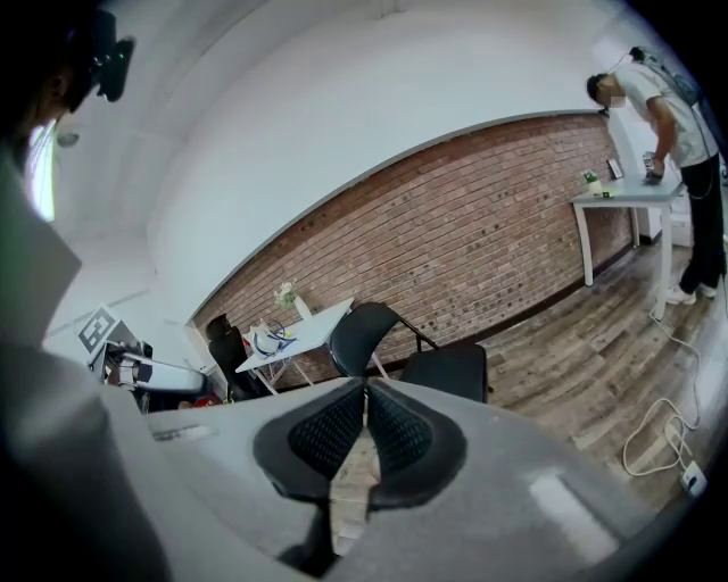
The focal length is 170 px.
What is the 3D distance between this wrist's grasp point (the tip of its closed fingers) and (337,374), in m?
1.615

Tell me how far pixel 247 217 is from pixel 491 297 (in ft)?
6.128

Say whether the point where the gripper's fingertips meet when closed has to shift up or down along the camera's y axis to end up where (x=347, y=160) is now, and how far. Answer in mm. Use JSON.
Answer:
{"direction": "up", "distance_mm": 819}

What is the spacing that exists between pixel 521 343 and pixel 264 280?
6.681 feet

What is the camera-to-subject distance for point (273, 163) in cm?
91.7

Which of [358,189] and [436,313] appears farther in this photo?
[436,313]

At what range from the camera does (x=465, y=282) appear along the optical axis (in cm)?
108.3

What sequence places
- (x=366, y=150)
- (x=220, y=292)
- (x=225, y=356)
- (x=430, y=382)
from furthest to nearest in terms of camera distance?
(x=220, y=292), (x=225, y=356), (x=366, y=150), (x=430, y=382)

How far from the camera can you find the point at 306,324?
1170 mm

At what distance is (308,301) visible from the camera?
1.338m

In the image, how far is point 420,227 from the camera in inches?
40.73

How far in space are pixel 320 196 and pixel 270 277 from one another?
2.636ft

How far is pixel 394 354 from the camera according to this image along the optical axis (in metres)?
1.352

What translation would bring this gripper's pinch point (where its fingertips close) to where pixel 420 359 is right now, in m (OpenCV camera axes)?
(0.277, 0.285, 0.705)

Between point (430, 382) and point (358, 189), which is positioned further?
point (358, 189)

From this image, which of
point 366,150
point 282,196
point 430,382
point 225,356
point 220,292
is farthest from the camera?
point 220,292

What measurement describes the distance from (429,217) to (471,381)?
92.8cm

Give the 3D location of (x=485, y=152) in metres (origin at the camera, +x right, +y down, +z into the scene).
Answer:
(0.767, -0.902, 0.797)

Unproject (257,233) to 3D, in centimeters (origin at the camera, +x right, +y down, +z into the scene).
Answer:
(-78.4, -42.5, 109.1)

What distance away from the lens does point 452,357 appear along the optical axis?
0.705 meters

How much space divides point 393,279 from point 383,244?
0.783 feet

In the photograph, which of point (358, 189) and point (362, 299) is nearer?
point (358, 189)

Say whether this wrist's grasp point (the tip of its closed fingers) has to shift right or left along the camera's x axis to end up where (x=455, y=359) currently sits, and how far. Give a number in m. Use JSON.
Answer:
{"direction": "right", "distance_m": 0.400}

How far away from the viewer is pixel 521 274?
0.984 m

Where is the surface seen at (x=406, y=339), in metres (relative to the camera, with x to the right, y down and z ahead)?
(0.313, 0.364, 1.292)

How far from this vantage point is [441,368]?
67.9 cm

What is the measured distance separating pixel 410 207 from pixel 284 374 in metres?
1.950
